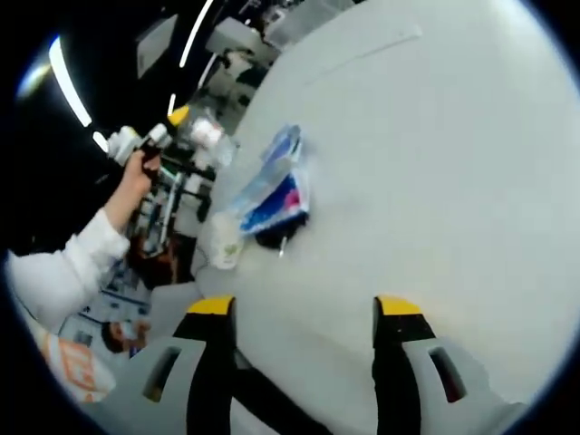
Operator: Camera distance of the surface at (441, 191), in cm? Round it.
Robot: roughly 13 cm
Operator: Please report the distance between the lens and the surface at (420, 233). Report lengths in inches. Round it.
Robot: roughly 5 in
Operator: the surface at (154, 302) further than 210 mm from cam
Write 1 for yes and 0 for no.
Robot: 1
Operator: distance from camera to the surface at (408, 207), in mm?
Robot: roughly 146 mm
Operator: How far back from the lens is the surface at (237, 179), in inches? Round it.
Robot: roughly 19 in
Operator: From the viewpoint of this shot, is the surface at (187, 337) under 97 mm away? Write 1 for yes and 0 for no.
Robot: 1
